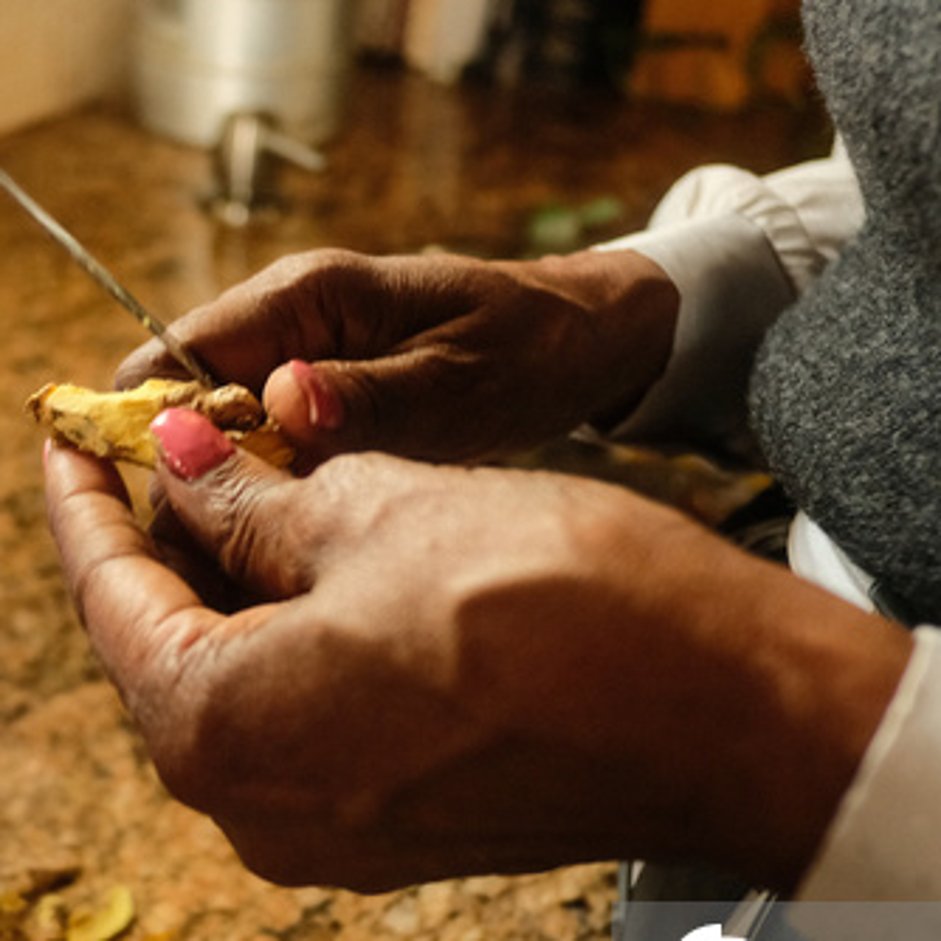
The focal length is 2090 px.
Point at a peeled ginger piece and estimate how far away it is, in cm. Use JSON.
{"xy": [139, 412], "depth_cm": 46.5}
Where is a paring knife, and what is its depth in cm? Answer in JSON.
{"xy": [80, 252], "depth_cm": 48.0}
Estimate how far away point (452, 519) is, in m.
0.390
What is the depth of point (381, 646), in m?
0.380
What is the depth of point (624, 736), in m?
0.374
